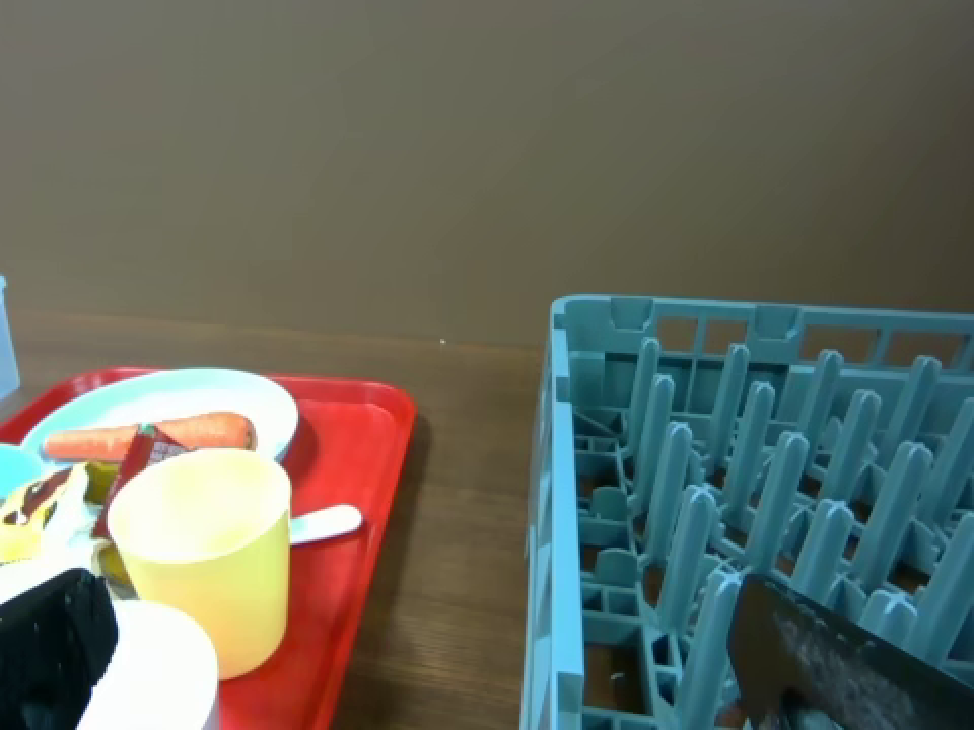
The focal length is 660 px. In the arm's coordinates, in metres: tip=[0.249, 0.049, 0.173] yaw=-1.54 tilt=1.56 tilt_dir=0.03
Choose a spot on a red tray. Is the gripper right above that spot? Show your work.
Red tray: pixel (343, 463)
Going straight down, the gripper lands: below the image
Gap right in the image ≈ -0.052 m
Gap up in the image ≈ 0.309 m
Image right, in the arm's axes = (cos(yaw), sin(yaw)) = (cos(-1.54), sin(-1.54)) = (0.031, -1.000)
Image up, in the arm's axes = (-sin(yaw), cos(yaw)) = (1.000, 0.031)
Move = gap right * image right + gap up * image up = -0.052 * (0.031, -1.000) + 0.309 * (1.000, 0.031) = (0.307, 0.062) m
Goal = tip + move = (0.249, 0.049) + (0.307, 0.062) = (0.556, 0.111) m
Distance to move = sqrt(0.307^2 + 0.062^2) = 0.313 m
Lined up (within 0.02 m)? 0.313 >= 0.02, so no
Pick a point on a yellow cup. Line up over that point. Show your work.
Yellow cup: pixel (199, 518)
Going straight down, the gripper lands: below the image
Gap right in the image ≈ -0.105 m
Gap up in the image ≈ 0.181 m
Image right, in the arm's axes = (cos(yaw), sin(yaw)) = (cos(-1.54), sin(-1.54)) = (0.031, -1.000)
Image up, in the arm's axes = (-sin(yaw), cos(yaw)) = (1.000, 0.031)
Move = gap right * image right + gap up * image up = -0.105 * (0.031, -1.000) + 0.181 * (1.000, 0.031) = (0.178, 0.111) m
Goal = tip + move = (0.249, 0.049) + (0.178, 0.111) = (0.427, 0.160) m
Distance to move = sqrt(0.178^2 + 0.111^2) = 0.210 m
Lined up before the move (within 0.02 m)? 0.210 >= 0.02, so no
